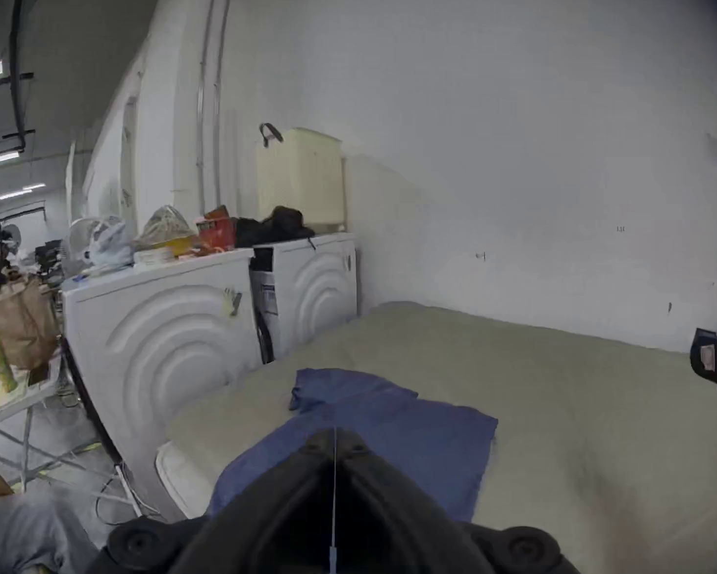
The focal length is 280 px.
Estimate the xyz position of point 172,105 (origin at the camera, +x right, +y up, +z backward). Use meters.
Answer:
(-1.064, 1.126, -1.185)

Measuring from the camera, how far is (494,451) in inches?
16.70

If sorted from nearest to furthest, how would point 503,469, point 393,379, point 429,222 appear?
point 503,469
point 393,379
point 429,222

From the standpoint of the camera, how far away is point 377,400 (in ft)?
1.873

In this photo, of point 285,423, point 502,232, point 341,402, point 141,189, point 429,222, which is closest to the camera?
point 285,423

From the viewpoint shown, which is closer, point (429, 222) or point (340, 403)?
point (340, 403)

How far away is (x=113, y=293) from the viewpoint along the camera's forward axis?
465mm

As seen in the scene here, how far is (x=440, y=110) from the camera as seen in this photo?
112.8cm

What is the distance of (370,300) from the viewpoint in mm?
1550

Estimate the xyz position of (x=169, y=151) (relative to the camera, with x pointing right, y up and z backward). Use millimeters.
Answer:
(-1074, 829, -1260)

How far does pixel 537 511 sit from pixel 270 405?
1.905ft

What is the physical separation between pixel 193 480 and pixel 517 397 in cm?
74.6

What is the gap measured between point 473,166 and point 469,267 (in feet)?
1.511

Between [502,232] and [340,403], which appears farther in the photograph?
[502,232]

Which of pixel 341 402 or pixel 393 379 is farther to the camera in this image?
pixel 393 379

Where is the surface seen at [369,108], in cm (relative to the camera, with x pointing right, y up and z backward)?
(7.4, 95.7, -130.3)

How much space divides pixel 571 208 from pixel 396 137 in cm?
87.8

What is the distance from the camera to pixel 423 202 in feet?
4.202

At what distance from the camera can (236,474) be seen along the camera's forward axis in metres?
0.372

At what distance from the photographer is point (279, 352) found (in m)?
0.989

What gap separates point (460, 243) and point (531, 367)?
680mm

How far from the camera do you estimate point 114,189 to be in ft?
5.966

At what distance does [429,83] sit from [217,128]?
1.286m
